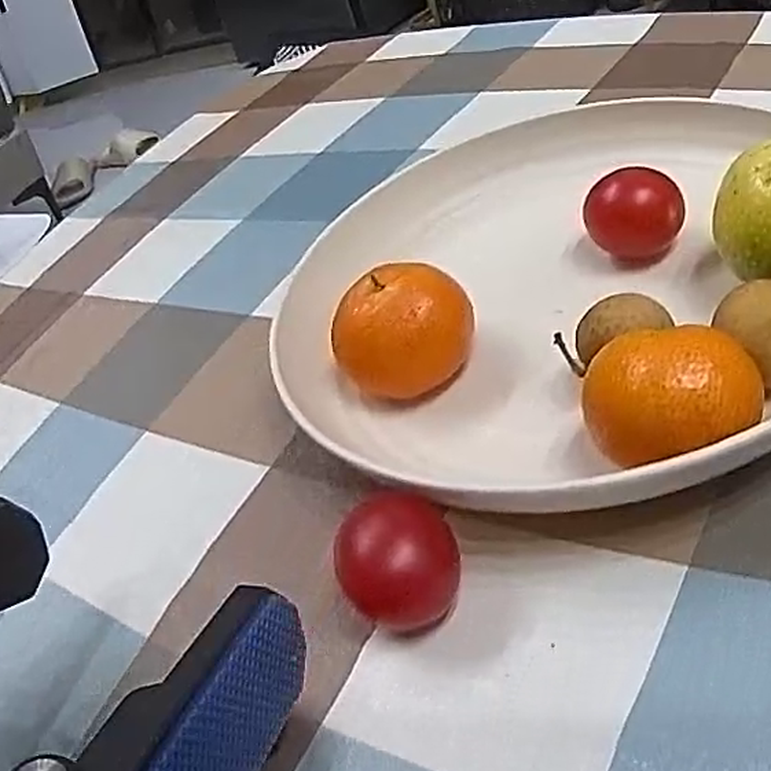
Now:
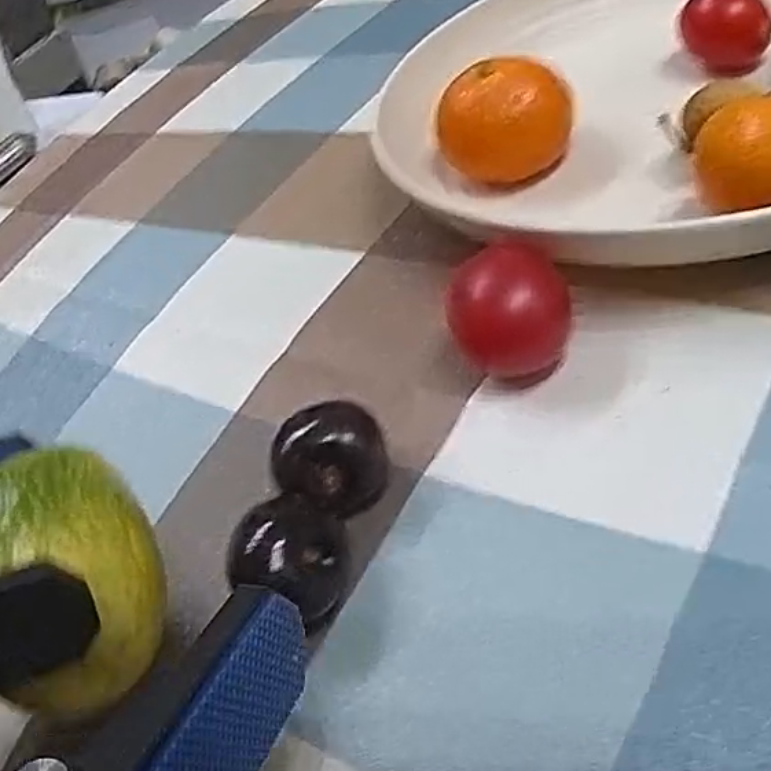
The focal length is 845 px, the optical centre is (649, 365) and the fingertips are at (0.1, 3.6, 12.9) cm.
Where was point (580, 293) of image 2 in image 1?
[470, 537]
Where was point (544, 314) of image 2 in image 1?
[430, 569]
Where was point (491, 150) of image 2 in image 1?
[386, 369]
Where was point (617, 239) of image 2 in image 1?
[503, 494]
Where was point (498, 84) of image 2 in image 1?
[392, 299]
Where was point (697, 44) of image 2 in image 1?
[603, 236]
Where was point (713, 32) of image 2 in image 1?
[619, 222]
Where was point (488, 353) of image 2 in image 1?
[375, 609]
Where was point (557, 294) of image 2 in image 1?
[443, 548]
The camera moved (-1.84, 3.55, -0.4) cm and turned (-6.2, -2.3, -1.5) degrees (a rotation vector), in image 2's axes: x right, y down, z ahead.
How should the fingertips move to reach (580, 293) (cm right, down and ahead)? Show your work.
In image 1: (470, 537)
Lens distortion: small
With the camera's turn undone = (470, 537) rotated by (6.2, 2.3, 1.5) degrees = (505, 438)
Shift in y = 438 - 293 = 145 px
Pixels from centre = 438 - 365 = 73 px
Depth = (focal length * move down - pixels from centre * move ahead) / shift = (845 * 3.55 - 73 * (-0.4)) / 145 = (2999.75 - (-29.2)) / 145 = 3028.95 / 145 = 20.9 cm
Right of the camera = (x - centre x) * depth / focal length = (580 - 649) * 20.9 / 845 = -1.7 cm
Down from the camera = (y - centre y) * depth / focal length = (293 - 365) * 20.9 / 845 = -1.8 cm
Offset = (right, down, depth) - fingertips = (-1.7, -1.8, 20.9) - (0.1, 3.6, 12.9) = (-1.8, -5.4, 8.0) cm
Between the fingers? no
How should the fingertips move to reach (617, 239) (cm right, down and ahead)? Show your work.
In image 1: (503, 494)
Lens distortion: small
With the camera's turn undone = (503, 494) rotated by (6.2, 2.3, 1.5) degrees = (537, 398)
Shift in y = 398 - 239 = 159 px
Pixels from centre = 398 - 365 = 33 px
Depth = (focal length * move down - pixels from centre * move ahead) / shift = (845 * 3.55 - 33 * (-0.4)) / 159 = (2999.75 - (-13.2)) / 159 = 3012.95 / 159 = 18.9 cm
Right of the camera = (x - centre x) * depth / focal length = (617 - 649) * 18.9 / 845 = -0.7 cm
Down from the camera = (y - centre y) * depth / focal length = (239 - 365) * 18.9 / 845 = -2.8 cm
Offset = (right, down, depth) - fingertips = (-0.7, -2.8, 18.9) - (0.1, 3.6, 12.9) = (-0.8, -6.4, 6.0) cm
Between the fingers? no
